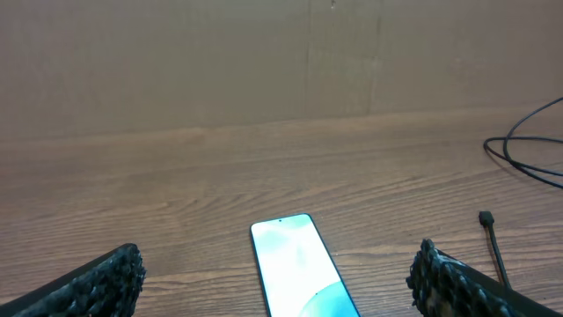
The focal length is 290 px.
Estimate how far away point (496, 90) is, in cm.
67.9
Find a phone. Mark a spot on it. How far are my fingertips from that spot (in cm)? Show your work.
Where the fingertips would meet: at (279, 260), depth ≈ 9.5 cm
Phone: at (303, 287), depth ≈ 26.8 cm
Forward = object depth - fingertip depth = 26.8 - 9.5 = 17.3 cm
Right of the fingertips ≈ 2.1 cm
Down from the fingertips ≈ 8.7 cm
Straight-line distance = sqrt(forward^2 + right^2 + down^2) = sqrt(17.3^2 + 2.1^2 + 8.7^2) = 19.5 cm
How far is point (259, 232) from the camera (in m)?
0.330
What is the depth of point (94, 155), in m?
0.520
